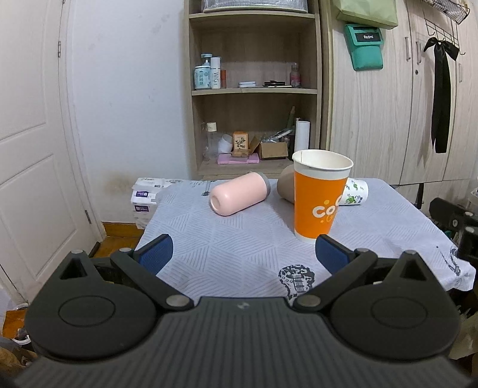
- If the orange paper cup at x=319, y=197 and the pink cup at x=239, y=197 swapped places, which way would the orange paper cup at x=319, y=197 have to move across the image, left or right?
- left
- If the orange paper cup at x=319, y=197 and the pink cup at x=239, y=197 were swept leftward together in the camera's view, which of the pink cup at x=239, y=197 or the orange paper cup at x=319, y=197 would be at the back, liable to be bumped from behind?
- the orange paper cup
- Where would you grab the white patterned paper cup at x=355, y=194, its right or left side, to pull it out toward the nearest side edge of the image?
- right
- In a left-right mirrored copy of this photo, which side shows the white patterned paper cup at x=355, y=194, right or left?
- left
